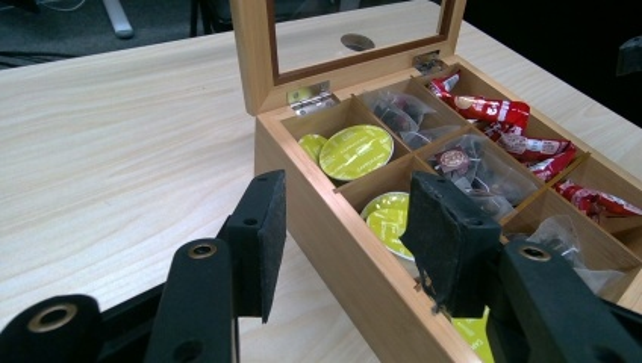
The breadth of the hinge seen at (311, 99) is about 20 mm.
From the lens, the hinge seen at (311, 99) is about 248 mm away.
